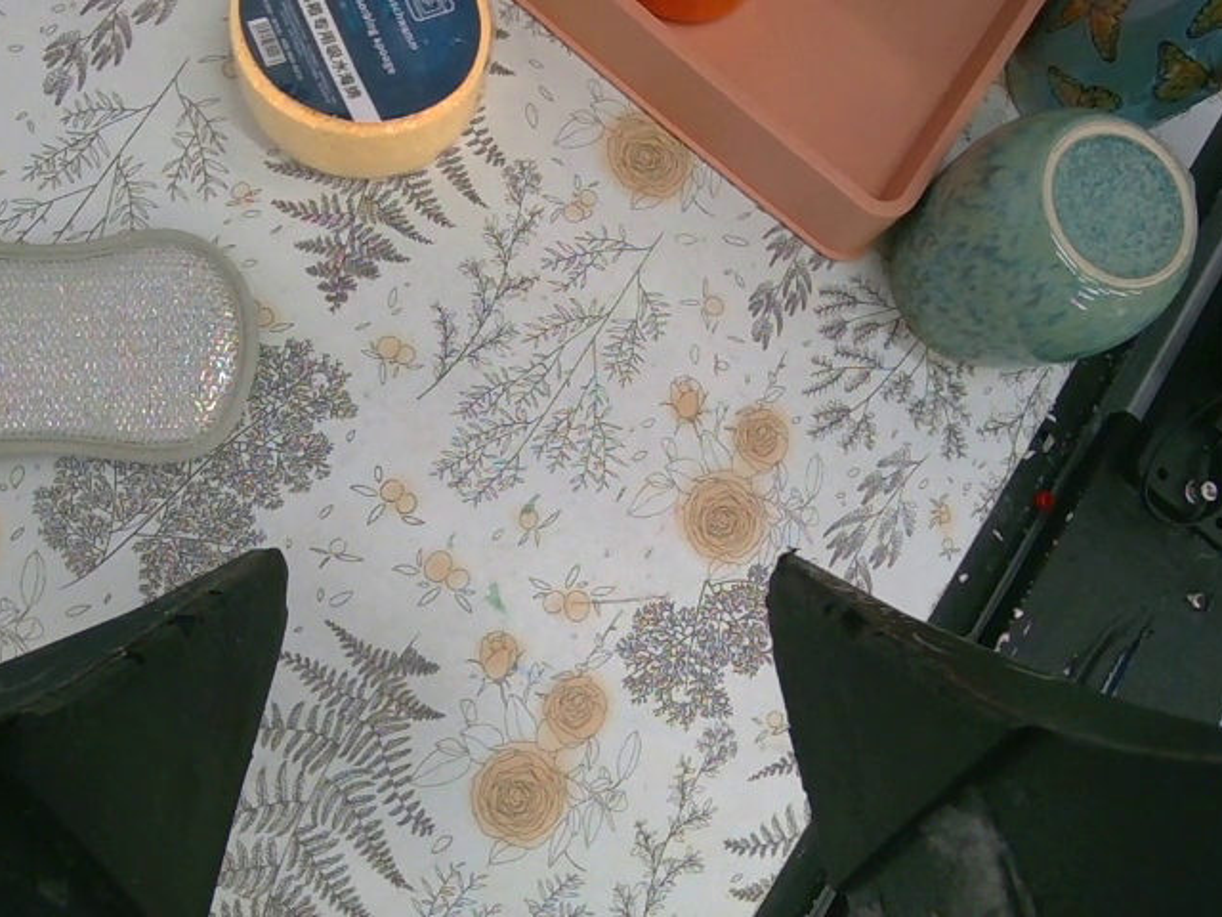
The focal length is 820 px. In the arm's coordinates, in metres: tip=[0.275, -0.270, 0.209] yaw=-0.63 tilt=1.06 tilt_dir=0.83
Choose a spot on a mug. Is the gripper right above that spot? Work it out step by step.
Mug: at (1133, 58)
Going straight down, the gripper lands at: (438, 595)
Error right in the picture ~ 0.310 m
Error up in the picture ~ 0.244 m
Picture right, in the arm's axes = (cos(yaw), sin(yaw)) = (cos(-0.63), sin(-0.63)) = (0.808, -0.589)
Picture up, in the arm's axes = (-sin(yaw), cos(yaw)) = (0.589, 0.808)
Move = error right * picture right + error up * picture up = 0.310 * (0.808, -0.589) + 0.244 * (0.589, 0.808) = (0.394, 0.015) m
Target = tip + move = (0.275, -0.270) + (0.394, 0.015) = (0.669, -0.255) m
Length of the move = sqrt(0.394**2 + 0.015**2) = 0.394 m
Lined up (within 0.02 m)? 0.394 >= 0.02, so no
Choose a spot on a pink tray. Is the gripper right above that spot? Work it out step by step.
Pink tray: at (818, 94)
Going straight down, the gripper lands at: (438, 595)
Error right in the picture ~ 0.173 m
Error up in the picture ~ 0.235 m
Picture right, in the arm's axes = (cos(yaw), sin(yaw)) = (cos(-0.63), sin(-0.63)) = (0.808, -0.589)
Picture up, in the arm's axes = (-sin(yaw), cos(yaw)) = (0.589, 0.808)
Move = error right * picture right + error up * picture up = 0.173 * (0.808, -0.589) + 0.235 * (0.589, 0.808) = (0.278, 0.088) m
Target = tip + move = (0.275, -0.270) + (0.278, 0.088) = (0.553, -0.182) m
Length of the move = sqrt(0.278**2 + 0.088**2) = 0.292 m
Lined up (within 0.02 m)? 0.292 >= 0.02, so no
